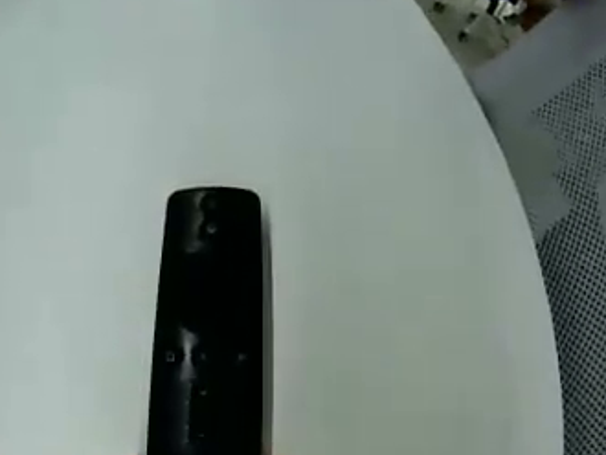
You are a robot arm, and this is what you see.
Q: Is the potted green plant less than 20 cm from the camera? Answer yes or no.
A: no potted green plant in view
Q: Where along the depth axis is the surface at (263,421), counting from the camera in cm?
A: about 12.6 cm
Q: From where this photo was taken, how far away is the black remote control in cm?
A: about 10.8 cm
